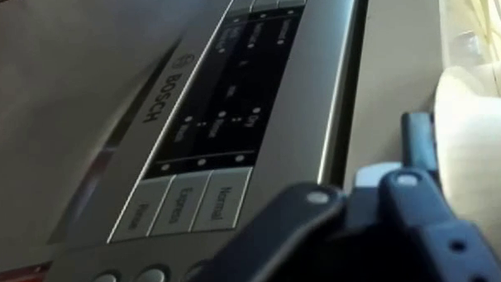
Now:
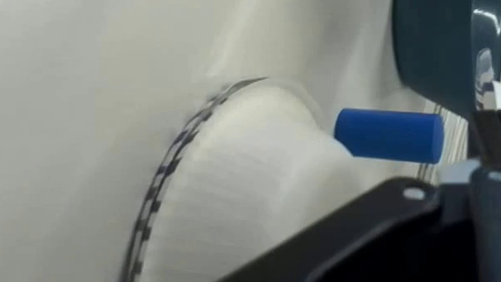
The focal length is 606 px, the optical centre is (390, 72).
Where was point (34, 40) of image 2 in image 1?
out of view
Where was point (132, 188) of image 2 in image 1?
out of view
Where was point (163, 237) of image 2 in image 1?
out of view
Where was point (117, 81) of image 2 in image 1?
out of view
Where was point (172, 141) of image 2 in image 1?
out of view
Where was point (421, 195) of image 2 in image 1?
on the gripper
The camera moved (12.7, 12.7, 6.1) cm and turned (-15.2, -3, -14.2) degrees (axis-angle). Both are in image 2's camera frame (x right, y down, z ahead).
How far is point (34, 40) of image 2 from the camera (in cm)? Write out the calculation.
Match in image 1: out of view, so can't triangulate
Depth by eye ≈ 16.3 cm
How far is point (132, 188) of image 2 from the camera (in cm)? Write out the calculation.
Match in image 1: out of view, so can't triangulate
Depth by eye ≈ 20.3 cm
